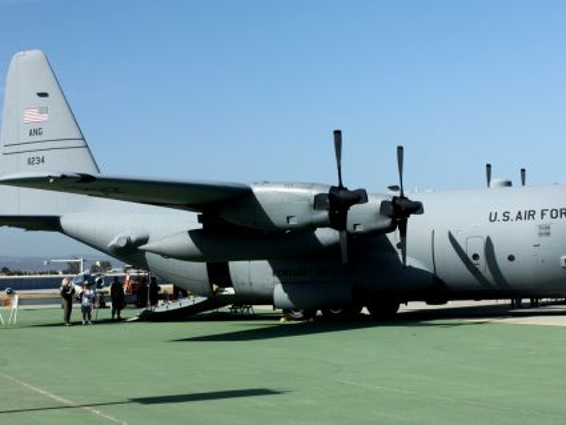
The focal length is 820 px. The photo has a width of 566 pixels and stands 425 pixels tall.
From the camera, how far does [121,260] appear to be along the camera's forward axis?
28.1m

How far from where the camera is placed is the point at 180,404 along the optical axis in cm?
1013

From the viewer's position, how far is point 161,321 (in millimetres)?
28292

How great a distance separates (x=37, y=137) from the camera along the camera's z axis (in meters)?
28.4

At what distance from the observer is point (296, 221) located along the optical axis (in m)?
20.8

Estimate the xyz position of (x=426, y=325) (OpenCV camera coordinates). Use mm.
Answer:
(3840, 3024, 21725)

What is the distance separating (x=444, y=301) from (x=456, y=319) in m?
0.71

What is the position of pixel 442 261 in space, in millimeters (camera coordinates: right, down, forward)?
(4626, 1428, 23535)

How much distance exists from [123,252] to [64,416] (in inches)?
708

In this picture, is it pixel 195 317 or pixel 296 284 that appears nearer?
pixel 296 284

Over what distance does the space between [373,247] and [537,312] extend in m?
6.61

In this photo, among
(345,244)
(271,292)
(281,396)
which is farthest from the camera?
(271,292)

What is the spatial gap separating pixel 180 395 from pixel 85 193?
10.6 metres

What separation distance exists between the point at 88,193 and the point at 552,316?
1374 centimetres

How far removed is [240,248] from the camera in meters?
22.3

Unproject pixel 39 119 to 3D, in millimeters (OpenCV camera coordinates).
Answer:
(-8326, -3188, 28417)

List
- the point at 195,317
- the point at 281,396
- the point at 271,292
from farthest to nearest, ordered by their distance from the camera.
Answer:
the point at 195,317 → the point at 271,292 → the point at 281,396

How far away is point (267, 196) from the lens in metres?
21.1

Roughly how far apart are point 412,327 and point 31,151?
14809mm

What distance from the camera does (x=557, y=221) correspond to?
74.0 ft

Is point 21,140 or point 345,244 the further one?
point 21,140

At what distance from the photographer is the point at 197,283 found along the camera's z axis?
89.0ft

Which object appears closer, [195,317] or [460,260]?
[460,260]
